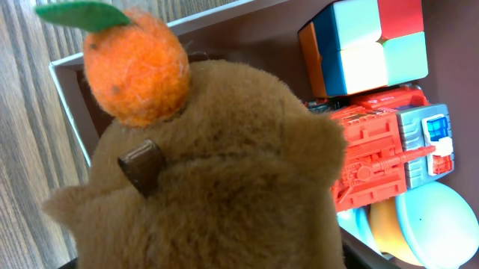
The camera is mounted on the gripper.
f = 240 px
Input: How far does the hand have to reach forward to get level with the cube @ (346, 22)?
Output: 6.4 centimeters
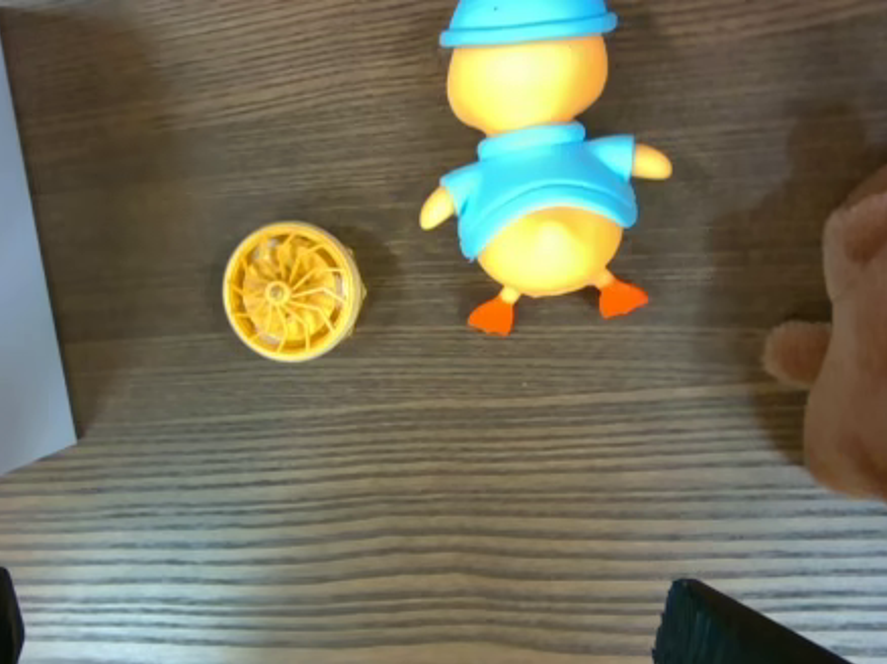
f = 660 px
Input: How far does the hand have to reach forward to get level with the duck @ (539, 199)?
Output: 12.7 centimeters
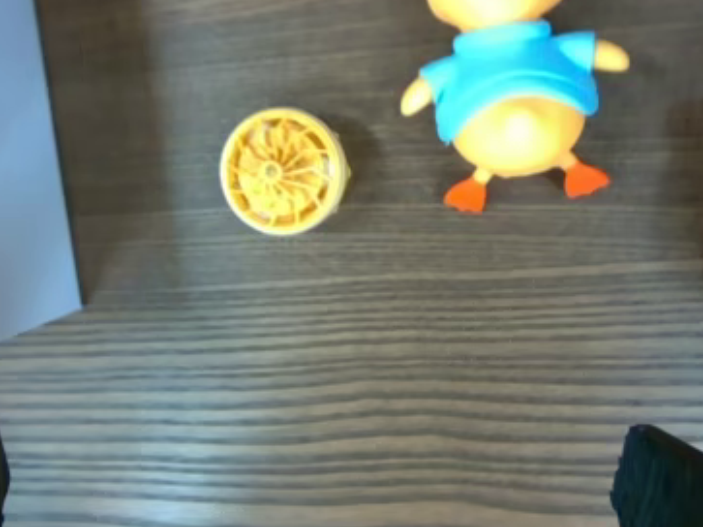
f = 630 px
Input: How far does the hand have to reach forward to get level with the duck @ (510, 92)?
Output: 13.5 centimeters
